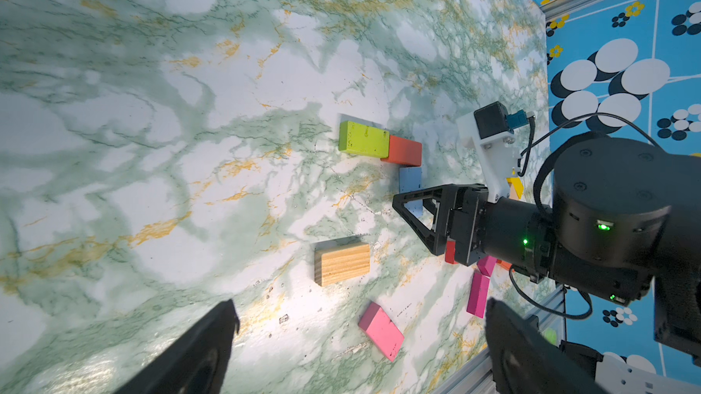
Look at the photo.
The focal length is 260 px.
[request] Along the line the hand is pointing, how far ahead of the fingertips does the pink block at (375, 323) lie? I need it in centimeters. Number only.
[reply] 12.0
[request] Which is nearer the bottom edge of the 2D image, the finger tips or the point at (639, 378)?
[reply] the point at (639, 378)
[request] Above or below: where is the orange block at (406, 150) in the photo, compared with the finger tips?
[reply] above
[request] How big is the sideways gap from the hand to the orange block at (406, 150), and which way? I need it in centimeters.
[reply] right 6.4
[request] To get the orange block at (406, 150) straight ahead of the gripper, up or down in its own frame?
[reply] down
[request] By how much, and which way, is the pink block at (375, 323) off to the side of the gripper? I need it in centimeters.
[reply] right 2.3
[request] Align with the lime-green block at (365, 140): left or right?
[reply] right
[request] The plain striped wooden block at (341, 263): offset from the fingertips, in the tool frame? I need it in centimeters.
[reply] left 1.3, down 11.0 and forward 13.1
